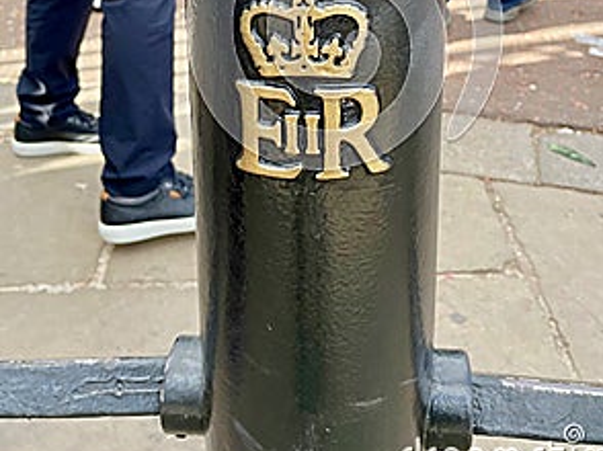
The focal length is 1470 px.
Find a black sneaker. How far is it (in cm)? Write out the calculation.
Location: (150, 212)
Opposite edges: (99, 228), (193, 197)
Size in pixels = √((193 - 99)² + (228 - 197)²) = 99 px
Physical size ≈ 23.6 cm
Distance = focal length · physical size / size in pixels = 1470 · 23.6 / 99 = 350.4 cm
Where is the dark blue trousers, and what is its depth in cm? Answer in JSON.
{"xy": [136, 5], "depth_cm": 339.5}
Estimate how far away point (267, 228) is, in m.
2.034
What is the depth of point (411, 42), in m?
2.016
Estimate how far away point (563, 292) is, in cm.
338.3
